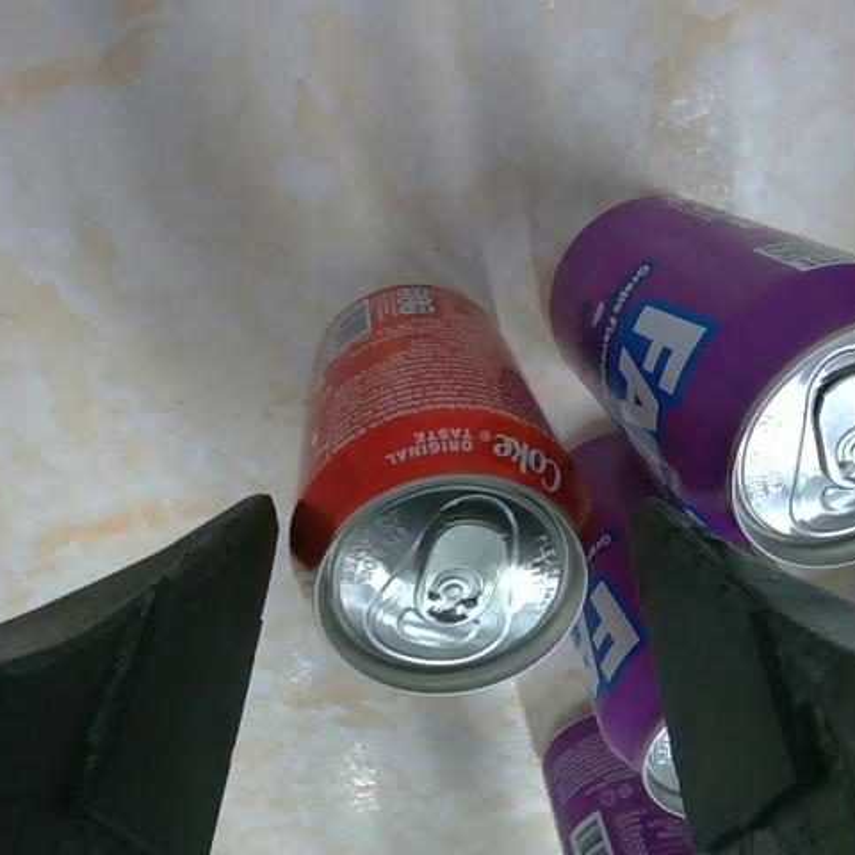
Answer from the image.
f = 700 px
[request] Tell me the width of the Coke can at (437, 551) in the real world. Reply in plain English.
[reply] Looks like 5.8 cm.
[request] Tell me which of the Coke can at (437, 551) and the purple Fanta can at (611, 642) sits nearer to the lens. Reply in plain English.
[reply] It looks like the Coke can is nearer.
[request] Next, the distance between the purple Fanta can at (611, 642) and the Coke can at (437, 551). Reply in plain English.
[reply] roughly 7.6 cm
